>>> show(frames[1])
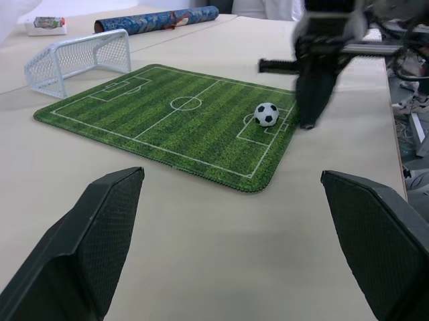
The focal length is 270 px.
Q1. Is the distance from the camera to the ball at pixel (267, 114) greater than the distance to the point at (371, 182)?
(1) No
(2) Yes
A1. 2

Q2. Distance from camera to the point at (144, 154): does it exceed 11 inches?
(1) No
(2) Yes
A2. 1

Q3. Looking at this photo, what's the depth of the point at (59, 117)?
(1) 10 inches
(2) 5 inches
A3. 1

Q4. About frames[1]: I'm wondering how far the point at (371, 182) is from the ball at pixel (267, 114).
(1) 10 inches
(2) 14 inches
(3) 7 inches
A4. 3

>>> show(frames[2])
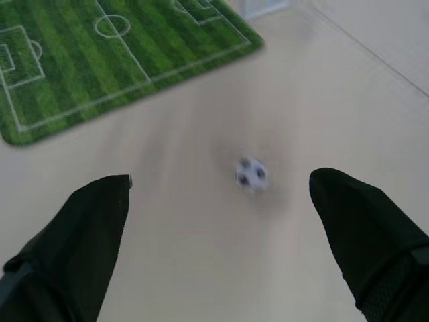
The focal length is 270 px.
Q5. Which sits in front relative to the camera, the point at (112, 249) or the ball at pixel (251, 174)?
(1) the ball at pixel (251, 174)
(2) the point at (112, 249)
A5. 2

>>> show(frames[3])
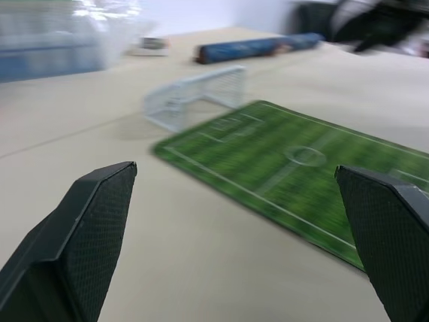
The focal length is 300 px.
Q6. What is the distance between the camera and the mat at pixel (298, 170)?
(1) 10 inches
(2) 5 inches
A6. 1

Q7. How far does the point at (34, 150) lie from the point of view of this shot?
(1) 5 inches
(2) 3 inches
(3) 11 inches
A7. 3

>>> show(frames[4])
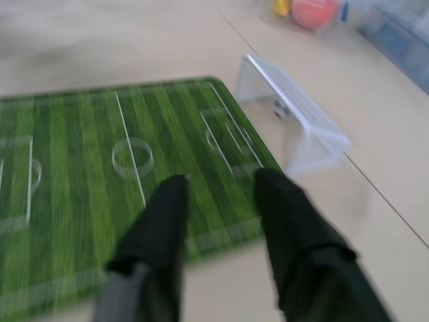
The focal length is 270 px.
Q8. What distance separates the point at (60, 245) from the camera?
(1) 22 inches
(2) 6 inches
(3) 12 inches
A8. 2

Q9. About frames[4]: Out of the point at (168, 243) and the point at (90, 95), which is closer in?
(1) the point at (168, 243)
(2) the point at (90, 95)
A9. 1

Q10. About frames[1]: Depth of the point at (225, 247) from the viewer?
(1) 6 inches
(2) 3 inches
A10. 1

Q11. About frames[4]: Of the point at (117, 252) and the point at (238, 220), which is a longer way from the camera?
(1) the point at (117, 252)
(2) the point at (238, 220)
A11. 2

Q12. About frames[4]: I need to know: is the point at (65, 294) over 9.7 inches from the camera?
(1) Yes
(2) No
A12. 2

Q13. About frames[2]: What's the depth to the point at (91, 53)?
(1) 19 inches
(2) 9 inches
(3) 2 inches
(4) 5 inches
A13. 2

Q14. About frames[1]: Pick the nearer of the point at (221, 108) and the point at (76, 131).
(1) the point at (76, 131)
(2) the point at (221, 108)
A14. 1

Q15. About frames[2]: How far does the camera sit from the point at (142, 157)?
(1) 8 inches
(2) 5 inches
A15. 1

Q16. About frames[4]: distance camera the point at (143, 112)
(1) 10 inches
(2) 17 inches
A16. 1

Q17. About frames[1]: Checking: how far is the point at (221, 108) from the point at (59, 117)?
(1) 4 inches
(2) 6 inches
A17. 2

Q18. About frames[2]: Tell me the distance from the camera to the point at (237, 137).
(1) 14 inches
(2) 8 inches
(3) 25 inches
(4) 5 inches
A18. 2

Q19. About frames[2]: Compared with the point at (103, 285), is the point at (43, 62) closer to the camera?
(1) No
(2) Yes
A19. 1

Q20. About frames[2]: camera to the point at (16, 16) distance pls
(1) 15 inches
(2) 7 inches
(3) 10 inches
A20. 3

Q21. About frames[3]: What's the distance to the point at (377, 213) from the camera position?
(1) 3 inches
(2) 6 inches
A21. 1

